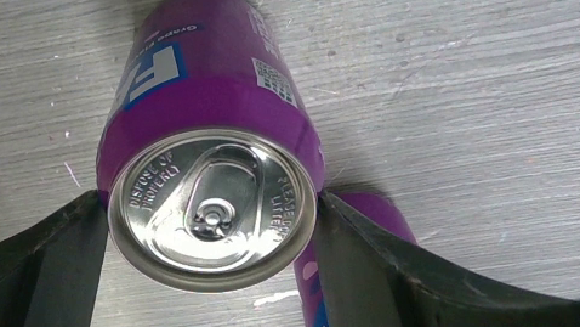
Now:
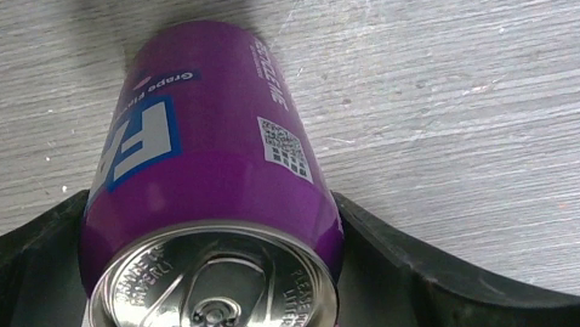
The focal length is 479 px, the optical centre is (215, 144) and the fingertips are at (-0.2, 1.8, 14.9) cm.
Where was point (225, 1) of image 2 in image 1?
out of view
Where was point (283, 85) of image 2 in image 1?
[274, 41]
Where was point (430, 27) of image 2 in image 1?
out of view
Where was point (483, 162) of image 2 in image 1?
[458, 115]
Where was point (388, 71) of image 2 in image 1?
[370, 24]
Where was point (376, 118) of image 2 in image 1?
[359, 70]
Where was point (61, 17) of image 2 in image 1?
out of view
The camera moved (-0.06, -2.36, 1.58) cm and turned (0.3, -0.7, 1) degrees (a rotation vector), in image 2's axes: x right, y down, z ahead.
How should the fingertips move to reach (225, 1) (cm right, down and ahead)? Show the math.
Same point in image 1: out of view, so can't triangulate
Depth by eye ≈ 18.1 cm
Right of the camera = (x - centre x) × depth / focal length = (225 - 215) × 18.1 / 479 = 0.4 cm
Down from the camera = (y - centre y) × depth / focal length = (1 - 144) × 18.1 / 479 = -5.4 cm
From the fingertips = (right, down, depth) - fingertips = (0.4, -5.4, 18.1) - (-0.2, 1.8, 14.9) = (0.6, -7.2, 3.2) cm
Would the fingertips close on that exact spot? no
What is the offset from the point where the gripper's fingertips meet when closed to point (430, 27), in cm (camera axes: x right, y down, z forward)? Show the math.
Same point in image 1: out of view, so can't triangulate
Depth by eye ≈ 18.6 cm
Right of the camera = (x - centre x) × depth / focal length = (430 - 215) × 18.6 / 479 = 8.3 cm
Down from the camera = (y - centre y) × depth / focal length = (27 - 144) × 18.6 / 479 = -4.5 cm
From the fingertips = (right, down, depth) - fingertips = (8.3, -4.5, 18.6) - (-0.2, 1.8, 14.9) = (8.5, -6.3, 3.7) cm
Would the fingertips close on that exact spot? no
